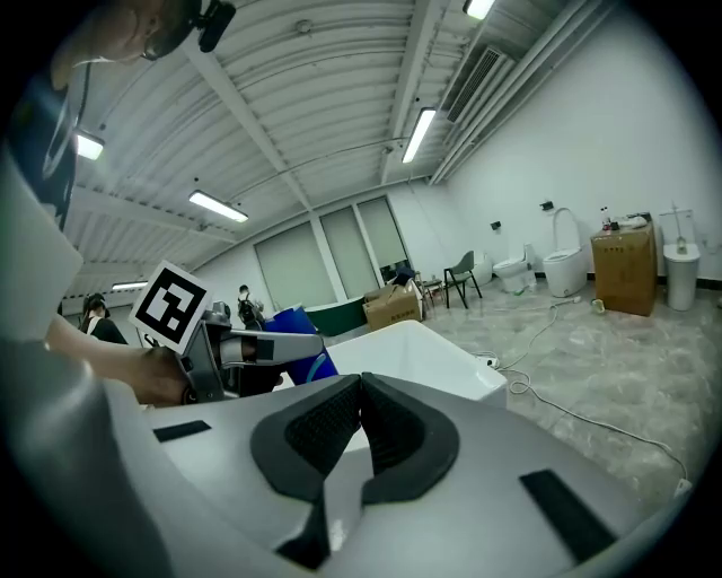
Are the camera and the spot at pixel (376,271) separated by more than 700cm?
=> No
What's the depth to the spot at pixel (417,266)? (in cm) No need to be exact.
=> Estimated at 369cm.
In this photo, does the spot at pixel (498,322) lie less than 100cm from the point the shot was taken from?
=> No
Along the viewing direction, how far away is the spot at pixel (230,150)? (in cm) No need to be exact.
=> I'd estimate 140cm.
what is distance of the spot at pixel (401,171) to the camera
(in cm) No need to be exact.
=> That's 326cm.
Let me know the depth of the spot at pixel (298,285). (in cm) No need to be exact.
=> Maybe 370cm.
